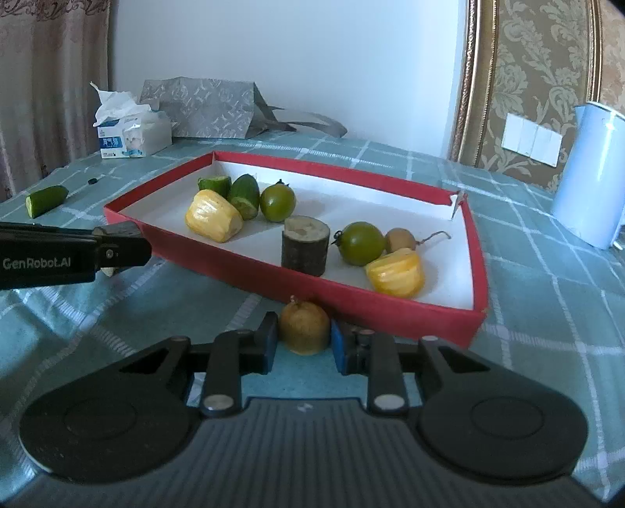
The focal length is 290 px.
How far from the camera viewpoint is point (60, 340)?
0.452 feet

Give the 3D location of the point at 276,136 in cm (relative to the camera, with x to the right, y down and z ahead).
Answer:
(-5.5, -23.2, 57.6)

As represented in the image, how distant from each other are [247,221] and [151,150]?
342 millimetres

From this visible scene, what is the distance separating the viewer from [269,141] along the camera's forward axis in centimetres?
53.8

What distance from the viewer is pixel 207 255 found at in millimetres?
189

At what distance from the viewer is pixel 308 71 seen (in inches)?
27.49

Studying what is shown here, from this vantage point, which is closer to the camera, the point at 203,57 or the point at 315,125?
the point at 315,125

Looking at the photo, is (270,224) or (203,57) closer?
(270,224)

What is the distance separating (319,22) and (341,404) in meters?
0.85

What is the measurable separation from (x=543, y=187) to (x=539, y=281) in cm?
54.6

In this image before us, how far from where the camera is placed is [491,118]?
1.747 feet

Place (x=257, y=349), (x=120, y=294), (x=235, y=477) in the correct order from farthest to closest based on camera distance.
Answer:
(x=120, y=294) > (x=257, y=349) > (x=235, y=477)

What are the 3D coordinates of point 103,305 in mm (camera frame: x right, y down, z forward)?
(-142, 41, 170)

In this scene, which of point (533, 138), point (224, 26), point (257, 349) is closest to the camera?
point (257, 349)

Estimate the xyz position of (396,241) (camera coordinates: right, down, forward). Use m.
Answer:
(0.074, -0.005, 0.224)

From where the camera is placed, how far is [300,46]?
0.66 m

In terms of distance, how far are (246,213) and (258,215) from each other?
0.095 ft

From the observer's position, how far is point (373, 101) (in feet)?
2.27

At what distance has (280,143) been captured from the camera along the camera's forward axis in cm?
53.1

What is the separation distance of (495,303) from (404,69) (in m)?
0.67

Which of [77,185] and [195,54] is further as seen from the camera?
[195,54]

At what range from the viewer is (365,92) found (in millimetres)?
684

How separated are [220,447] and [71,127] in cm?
123.0
